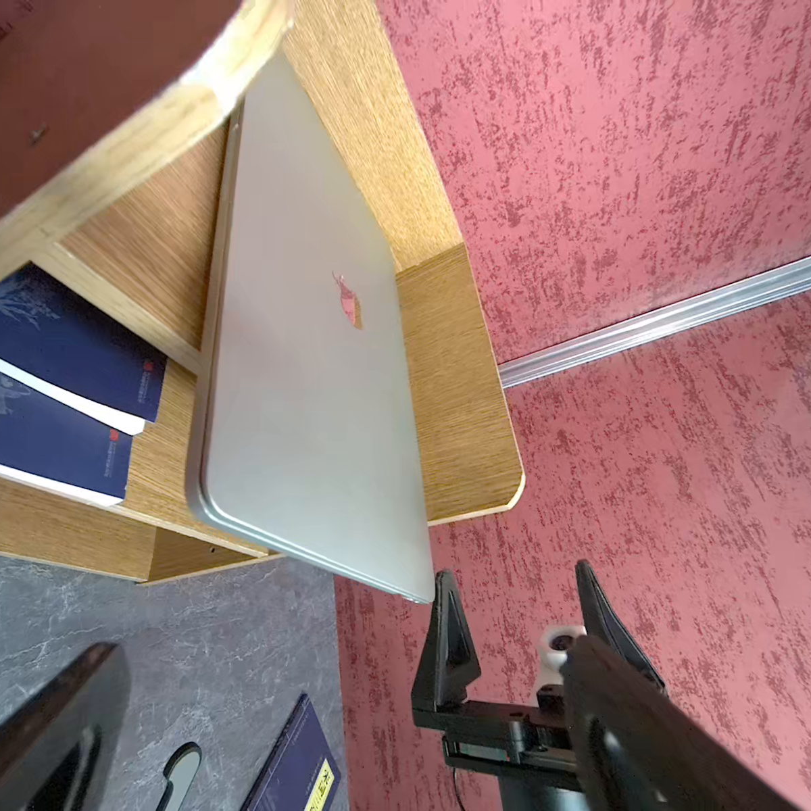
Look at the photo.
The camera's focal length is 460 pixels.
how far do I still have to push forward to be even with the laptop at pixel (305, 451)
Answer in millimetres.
97 millimetres
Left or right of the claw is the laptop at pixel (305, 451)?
Left
